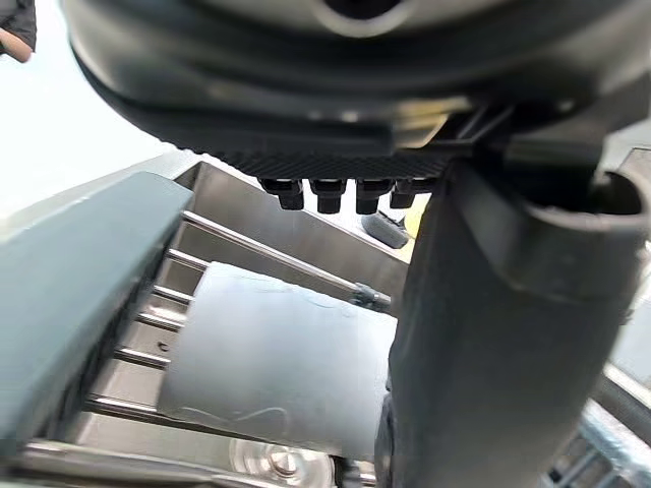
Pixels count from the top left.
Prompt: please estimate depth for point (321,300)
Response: Around 7.0 in

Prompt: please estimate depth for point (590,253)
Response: Around 1.6 in

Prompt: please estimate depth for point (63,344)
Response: Around 3.3 in

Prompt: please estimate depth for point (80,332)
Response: Around 3.6 in

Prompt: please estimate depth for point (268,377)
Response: Around 5.5 in

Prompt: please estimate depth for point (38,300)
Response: Around 3.6 in

